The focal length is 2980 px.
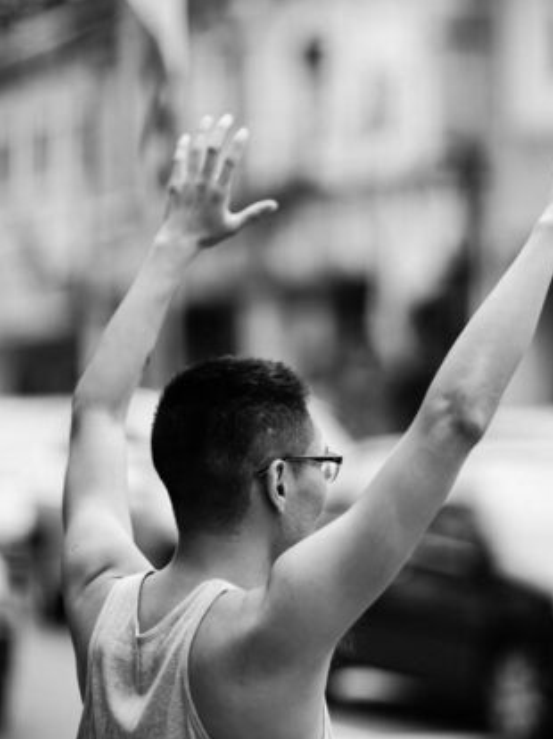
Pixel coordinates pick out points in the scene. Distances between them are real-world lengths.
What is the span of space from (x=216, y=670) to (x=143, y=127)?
159 inches

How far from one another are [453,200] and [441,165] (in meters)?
0.59

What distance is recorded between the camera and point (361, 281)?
40.7m

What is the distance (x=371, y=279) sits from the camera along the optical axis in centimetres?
3988

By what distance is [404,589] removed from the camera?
62.3 feet

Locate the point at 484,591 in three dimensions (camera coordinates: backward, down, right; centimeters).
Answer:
(-1783, 133, 124)

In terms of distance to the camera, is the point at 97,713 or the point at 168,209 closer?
the point at 97,713

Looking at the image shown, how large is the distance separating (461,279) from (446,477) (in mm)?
33403

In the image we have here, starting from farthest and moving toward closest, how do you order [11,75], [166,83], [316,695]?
[11,75] > [166,83] > [316,695]

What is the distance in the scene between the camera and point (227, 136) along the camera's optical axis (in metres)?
4.88

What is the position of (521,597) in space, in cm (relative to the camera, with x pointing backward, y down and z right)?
(-1732, 132, 143)

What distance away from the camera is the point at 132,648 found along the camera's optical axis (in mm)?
3994

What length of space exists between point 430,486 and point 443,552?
15.0 m

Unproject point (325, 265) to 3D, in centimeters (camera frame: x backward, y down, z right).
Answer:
(-4122, -144, 68)

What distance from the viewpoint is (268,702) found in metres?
3.71

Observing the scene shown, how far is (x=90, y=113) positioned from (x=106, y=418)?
4674cm

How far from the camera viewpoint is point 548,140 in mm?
35490

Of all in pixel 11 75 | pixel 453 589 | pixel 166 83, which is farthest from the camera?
pixel 11 75

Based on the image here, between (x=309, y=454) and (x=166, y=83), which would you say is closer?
(x=309, y=454)

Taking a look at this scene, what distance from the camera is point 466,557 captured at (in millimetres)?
18232

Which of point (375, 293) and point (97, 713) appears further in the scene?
point (375, 293)

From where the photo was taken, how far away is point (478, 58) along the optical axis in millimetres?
36893

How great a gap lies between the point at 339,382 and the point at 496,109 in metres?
4.62
